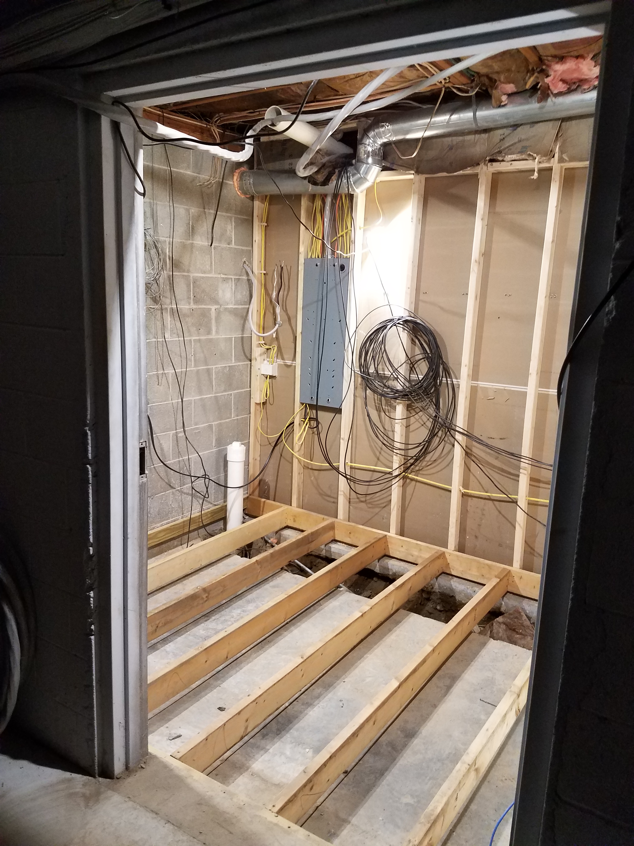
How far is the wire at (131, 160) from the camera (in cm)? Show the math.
Opposite edges: (119, 123), (142, 196)
Physical size ≈ 20.7 cm
Size in the image = √((142 - 119)² + (196 - 123)²) = 77 px
Focal length ≈ 630 px
Depth = focal length · physical size / size in the image = 630 · 20.7 / 77 = 169.4 cm
